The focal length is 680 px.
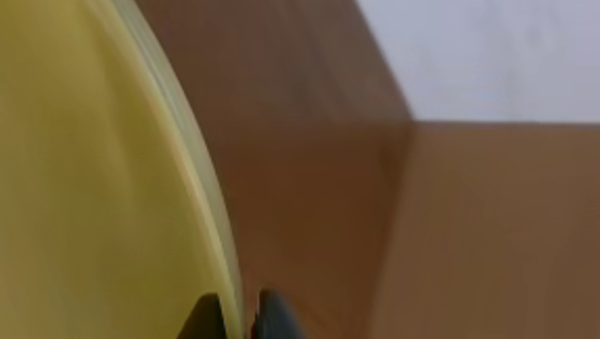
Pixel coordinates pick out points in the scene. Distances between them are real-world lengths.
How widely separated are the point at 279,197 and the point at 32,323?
0.458 m

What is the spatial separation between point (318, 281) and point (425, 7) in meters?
0.292

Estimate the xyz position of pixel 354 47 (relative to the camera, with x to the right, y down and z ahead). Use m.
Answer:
(0.055, -0.129, 0.713)

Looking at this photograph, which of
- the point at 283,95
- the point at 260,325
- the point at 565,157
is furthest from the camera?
the point at 565,157

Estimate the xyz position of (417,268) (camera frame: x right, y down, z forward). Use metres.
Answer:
(0.125, 0.106, 0.773)

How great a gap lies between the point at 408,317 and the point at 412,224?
4.15 inches

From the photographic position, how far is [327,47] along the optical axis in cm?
65.6

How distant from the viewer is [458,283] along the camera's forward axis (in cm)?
74.7

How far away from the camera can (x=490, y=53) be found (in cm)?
72.7

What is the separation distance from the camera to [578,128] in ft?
2.562

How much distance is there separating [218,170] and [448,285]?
35.3cm

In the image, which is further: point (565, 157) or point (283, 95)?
point (565, 157)

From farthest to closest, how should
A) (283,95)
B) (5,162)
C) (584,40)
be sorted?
(584,40) > (283,95) > (5,162)

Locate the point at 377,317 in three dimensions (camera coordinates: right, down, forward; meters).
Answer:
(0.081, 0.157, 0.764)

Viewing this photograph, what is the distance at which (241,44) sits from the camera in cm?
51.8

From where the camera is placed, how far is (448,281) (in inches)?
29.61

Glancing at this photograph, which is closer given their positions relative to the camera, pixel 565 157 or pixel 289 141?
pixel 289 141

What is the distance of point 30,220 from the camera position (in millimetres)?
119

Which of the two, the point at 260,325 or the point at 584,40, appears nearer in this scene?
the point at 260,325

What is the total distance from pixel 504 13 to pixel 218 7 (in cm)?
31.6

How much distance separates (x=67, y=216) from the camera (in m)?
0.117

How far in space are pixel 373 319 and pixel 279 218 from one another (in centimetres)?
23.8

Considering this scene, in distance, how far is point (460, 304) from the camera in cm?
73.7
